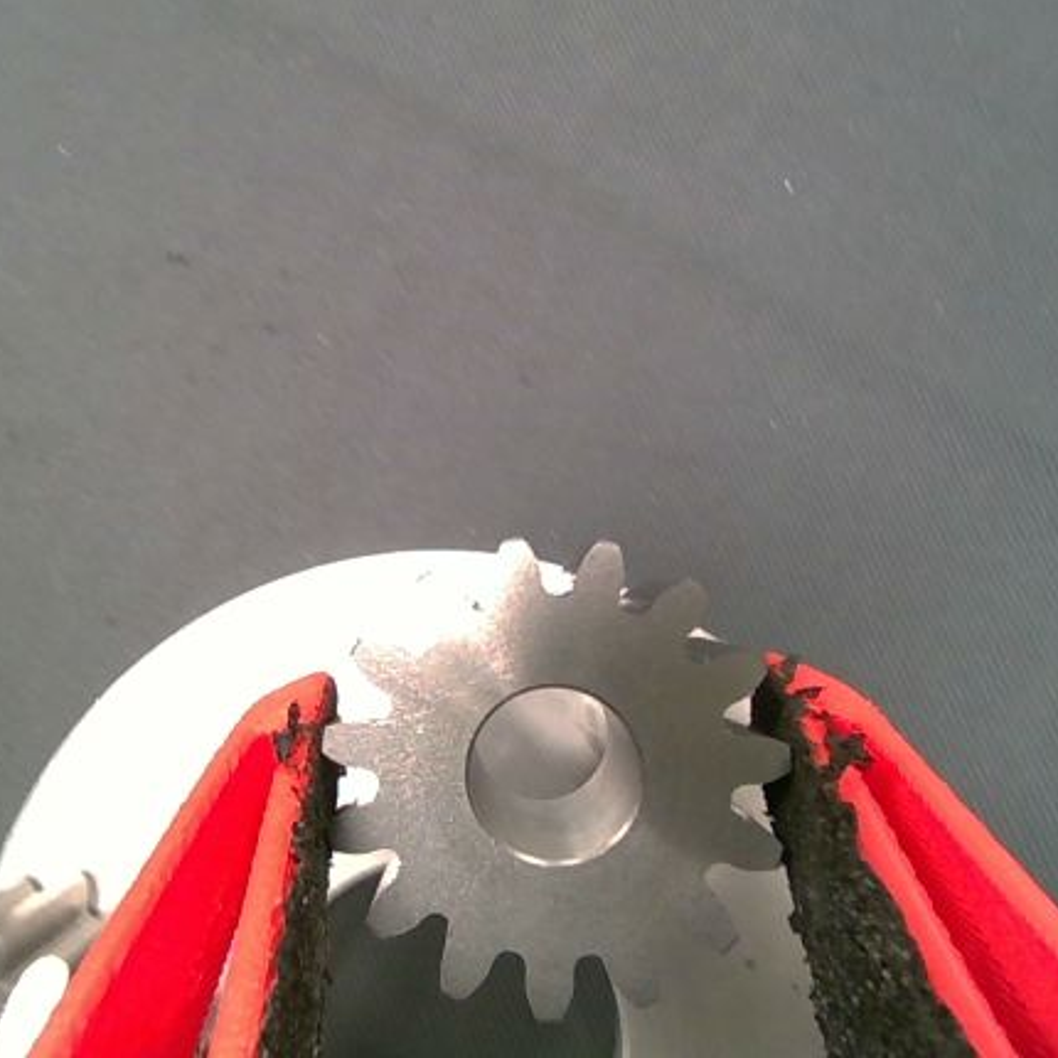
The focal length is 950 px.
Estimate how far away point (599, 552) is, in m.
0.083
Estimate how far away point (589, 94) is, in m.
0.162
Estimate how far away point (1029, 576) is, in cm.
14.7
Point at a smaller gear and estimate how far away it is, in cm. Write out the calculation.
Location: (554, 776)
Edges: (370, 924), (744, 652)
Size in pixels = sqrt((744 - 370)^2 + (924 - 652)^2) = 462 px
Real size: about 3.9 cm
Distance = focal length * real size / size in pixels = 950 * 3.9 / 462 = 8.0 cm
